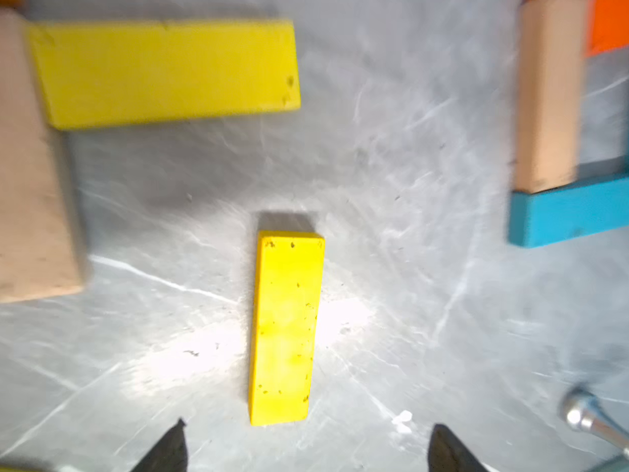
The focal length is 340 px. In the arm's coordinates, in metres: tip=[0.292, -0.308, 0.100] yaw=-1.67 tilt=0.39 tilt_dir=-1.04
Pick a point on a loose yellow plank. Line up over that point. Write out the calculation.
Loose yellow plank: at (285, 327)
Going straight down, the gripper lands at: (264, 333)
Gap right in the image ≈ 0.010 m
Gap up in the image ≈ 0.002 m
Image right, in the arm's axes = (cos(yaw), sin(yaw)) = (cos(-1.67), sin(-1.67)) = (-0.099, -0.995)
Image up, in the arm's axes = (-sin(yaw), cos(yaw)) = (0.995, -0.099)
Move = gap right × image right + gap up × image up = 0.010 × (-0.099, -0.995) + 0.002 × (0.995, -0.099) = (0.001, -0.010) m
New position = tip + move = (0.292, -0.308) + (0.001, -0.010) = (0.293, -0.318) m
Length of the move = √(0.001² + (-0.010)²) = 0.010 m
Lined up already (within 0.02 m)? 0.010 < 0.02, so yes
